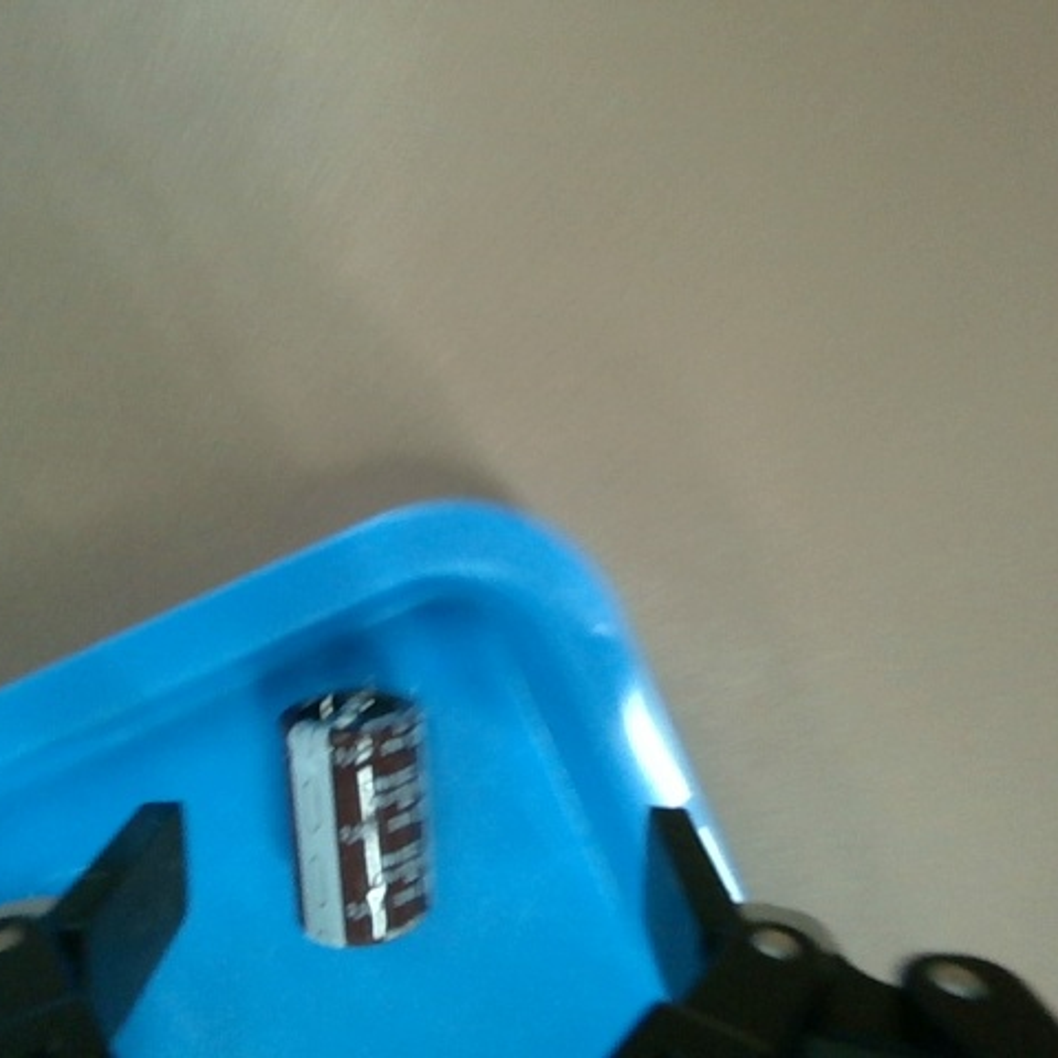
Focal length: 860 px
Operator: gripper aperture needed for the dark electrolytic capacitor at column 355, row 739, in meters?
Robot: 0.028
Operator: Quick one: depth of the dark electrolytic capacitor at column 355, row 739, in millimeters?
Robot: 180
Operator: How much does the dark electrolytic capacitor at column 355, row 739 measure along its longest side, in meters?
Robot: 0.055
